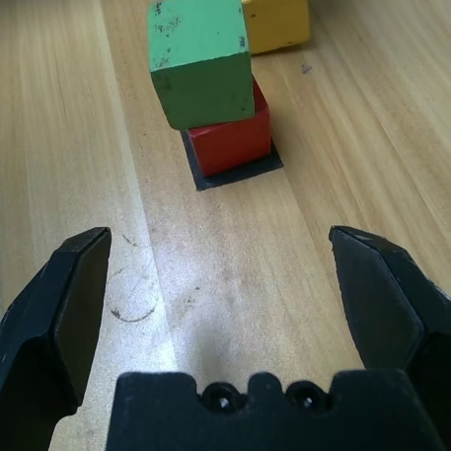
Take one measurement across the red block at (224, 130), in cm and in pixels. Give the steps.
Actual size ≈ 3.8 cm
Endpoints: (193, 142), (268, 114)
Size in the image = √((268 − 193)² + (142 − 114)²) = 80 px
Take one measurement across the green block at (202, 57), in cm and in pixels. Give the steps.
Actual size ≈ 3.8 cm
Endpoints: (150, 66), (249, 50)
Size in the image = √((249 − 150)² + (66 − 50)²) = 100 px
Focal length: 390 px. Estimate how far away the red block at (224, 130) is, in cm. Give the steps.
Depth = focal length × actual size / size in the image = 390 × 3.8 / 80 = 18.5 cm
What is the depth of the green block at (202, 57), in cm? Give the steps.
Depth = focal length × actual size / size in the image = 390 × 3.8 / 100 = 14.8 cm
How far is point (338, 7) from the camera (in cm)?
24.8
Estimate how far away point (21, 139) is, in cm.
25.4
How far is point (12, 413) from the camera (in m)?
0.071
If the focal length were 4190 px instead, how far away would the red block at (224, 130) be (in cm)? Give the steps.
Depth = focal length × actual size / size in the image = 4190 × 3.8 / 80 = 199.0 cm
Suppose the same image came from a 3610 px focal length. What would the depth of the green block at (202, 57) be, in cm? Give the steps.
Depth = focal length × actual size / size in the image = 3610 × 3.8 / 100 = 137.2 cm
